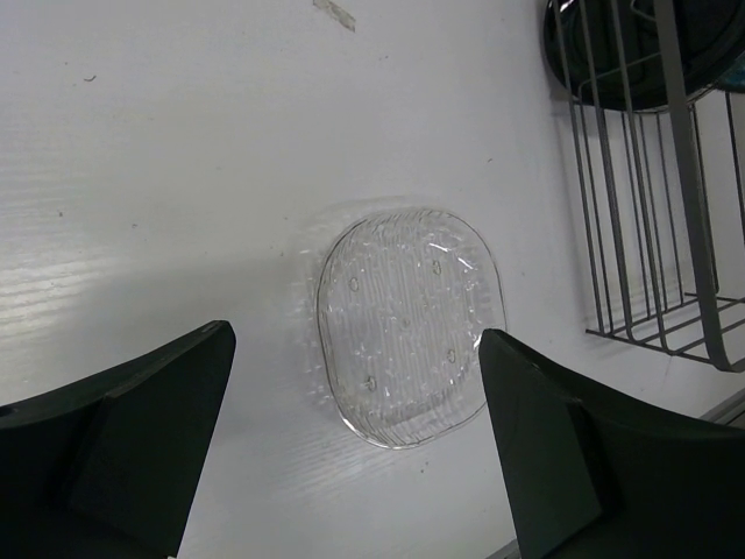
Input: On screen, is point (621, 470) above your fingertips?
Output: no
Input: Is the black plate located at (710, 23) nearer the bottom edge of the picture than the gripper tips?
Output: no
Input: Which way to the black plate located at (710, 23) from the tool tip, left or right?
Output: right
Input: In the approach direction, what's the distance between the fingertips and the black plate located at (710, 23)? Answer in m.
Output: ~0.254 m
